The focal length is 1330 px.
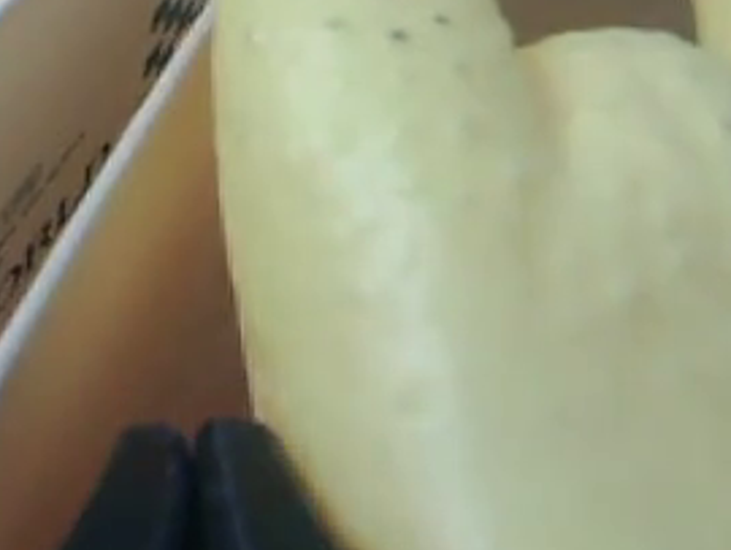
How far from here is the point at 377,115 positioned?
115mm

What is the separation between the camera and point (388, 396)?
0.102 meters

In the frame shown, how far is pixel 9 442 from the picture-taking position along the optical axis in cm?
13.2

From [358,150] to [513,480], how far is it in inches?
1.22

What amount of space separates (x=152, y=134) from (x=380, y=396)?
0.054m

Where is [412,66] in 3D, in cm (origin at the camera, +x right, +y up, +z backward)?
(0.4, 1.8, -11.8)

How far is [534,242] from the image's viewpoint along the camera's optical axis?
10.8cm

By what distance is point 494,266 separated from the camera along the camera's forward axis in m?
0.106

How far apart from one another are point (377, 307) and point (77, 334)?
0.046 m

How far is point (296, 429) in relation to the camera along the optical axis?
0.108 m

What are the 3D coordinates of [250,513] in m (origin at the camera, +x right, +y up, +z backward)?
(-0.008, -0.017, -0.098)

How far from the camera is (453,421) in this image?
10.0 centimetres

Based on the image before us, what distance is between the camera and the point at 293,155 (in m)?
0.116

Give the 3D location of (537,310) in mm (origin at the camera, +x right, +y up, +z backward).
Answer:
(13, -3, -105)

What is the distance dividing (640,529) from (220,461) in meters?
0.032

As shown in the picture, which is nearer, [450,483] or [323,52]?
[450,483]

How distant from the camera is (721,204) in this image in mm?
113

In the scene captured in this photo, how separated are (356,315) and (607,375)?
19 mm

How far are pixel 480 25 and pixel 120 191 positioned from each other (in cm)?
4.2
